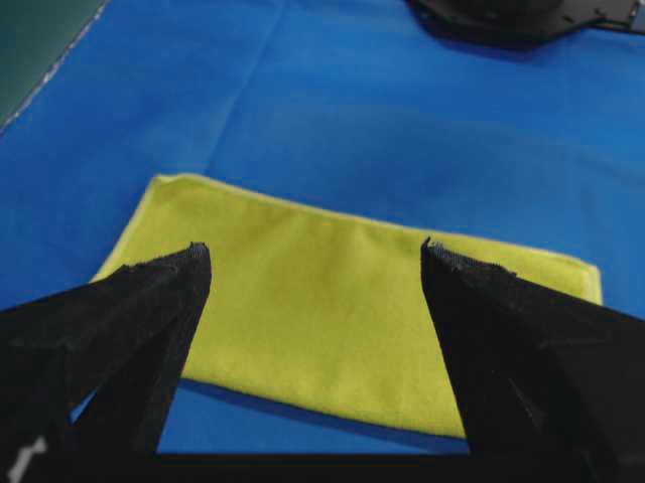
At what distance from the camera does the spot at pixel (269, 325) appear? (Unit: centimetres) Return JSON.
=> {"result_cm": 37.7}
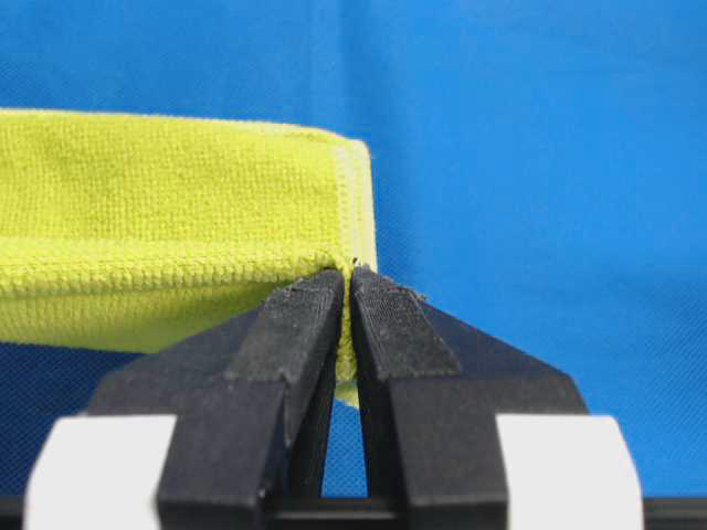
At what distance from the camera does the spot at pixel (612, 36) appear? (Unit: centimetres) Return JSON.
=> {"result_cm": 27.6}
